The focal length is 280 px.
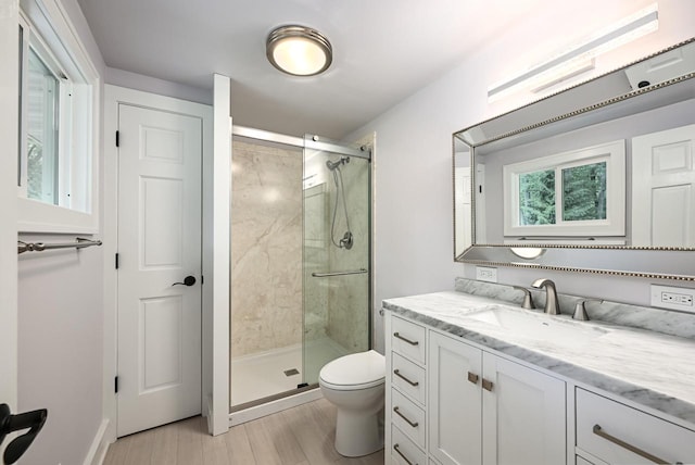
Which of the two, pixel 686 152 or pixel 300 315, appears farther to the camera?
pixel 300 315

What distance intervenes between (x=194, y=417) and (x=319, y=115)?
252cm

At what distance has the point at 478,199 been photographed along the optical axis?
1.64m

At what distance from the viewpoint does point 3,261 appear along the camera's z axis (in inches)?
20.7

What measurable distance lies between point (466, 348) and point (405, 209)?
1242mm

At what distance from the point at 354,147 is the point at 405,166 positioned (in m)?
0.62

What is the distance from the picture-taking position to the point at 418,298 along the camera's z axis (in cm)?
153

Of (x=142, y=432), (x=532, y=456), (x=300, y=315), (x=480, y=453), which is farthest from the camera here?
(x=300, y=315)

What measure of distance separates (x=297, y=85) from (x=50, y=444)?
2.18 m

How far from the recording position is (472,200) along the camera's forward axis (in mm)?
1655

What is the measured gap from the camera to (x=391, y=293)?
2.27m

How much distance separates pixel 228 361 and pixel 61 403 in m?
0.85

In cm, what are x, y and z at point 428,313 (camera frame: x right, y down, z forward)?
(36, 36, 125)

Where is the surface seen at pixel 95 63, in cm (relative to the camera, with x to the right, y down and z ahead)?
(-140, -94, 158)

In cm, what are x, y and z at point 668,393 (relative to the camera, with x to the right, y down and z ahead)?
(70, 35, 62)

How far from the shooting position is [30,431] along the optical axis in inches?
20.2

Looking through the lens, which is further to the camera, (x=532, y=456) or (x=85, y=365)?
(x=85, y=365)

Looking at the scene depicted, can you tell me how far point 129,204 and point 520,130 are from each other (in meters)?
2.36

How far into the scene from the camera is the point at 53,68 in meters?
1.32

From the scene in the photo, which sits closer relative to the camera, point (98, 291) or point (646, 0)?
point (646, 0)

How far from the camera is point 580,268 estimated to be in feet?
3.96

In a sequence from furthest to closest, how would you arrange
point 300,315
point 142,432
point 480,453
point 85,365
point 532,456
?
1. point 300,315
2. point 142,432
3. point 85,365
4. point 480,453
5. point 532,456

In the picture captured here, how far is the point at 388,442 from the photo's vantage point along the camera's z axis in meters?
1.48
